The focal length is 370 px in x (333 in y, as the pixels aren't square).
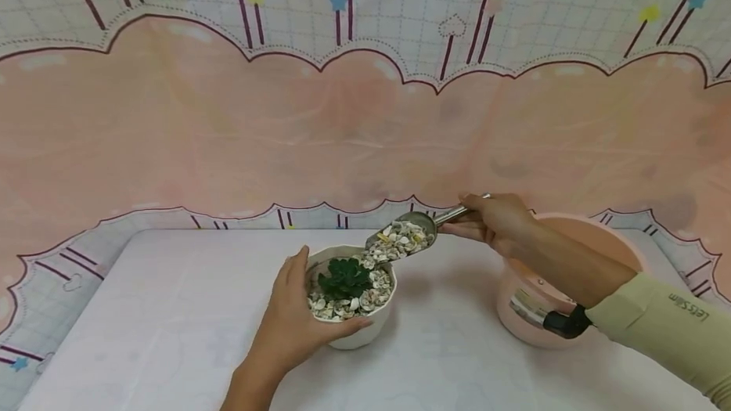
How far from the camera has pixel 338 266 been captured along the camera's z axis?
0.48m

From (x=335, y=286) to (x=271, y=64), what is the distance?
310mm

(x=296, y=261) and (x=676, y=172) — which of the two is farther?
(x=676, y=172)

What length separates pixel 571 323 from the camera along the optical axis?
37.8cm

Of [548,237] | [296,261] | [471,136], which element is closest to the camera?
[548,237]

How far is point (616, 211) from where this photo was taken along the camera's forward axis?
0.69 meters

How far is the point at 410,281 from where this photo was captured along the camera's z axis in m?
0.63

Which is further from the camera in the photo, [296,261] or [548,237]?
[296,261]

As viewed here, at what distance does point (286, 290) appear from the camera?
1.444 feet

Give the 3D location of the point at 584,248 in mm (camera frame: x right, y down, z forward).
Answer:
(225, 48, 357)

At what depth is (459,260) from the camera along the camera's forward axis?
661 mm

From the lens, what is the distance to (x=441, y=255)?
672mm

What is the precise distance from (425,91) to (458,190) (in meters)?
0.21

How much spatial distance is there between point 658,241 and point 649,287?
18.97 inches

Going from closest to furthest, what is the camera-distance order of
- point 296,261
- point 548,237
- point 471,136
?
point 548,237, point 296,261, point 471,136

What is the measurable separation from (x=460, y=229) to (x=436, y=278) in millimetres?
176

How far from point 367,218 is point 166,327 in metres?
0.37

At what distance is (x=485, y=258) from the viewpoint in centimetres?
65.5

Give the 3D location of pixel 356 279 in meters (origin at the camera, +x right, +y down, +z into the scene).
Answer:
(-0.011, 0.106, 0.483)

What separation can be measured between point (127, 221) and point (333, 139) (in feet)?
1.30

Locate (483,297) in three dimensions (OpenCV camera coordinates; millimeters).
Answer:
(195, 168, 589)

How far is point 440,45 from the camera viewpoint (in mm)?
459
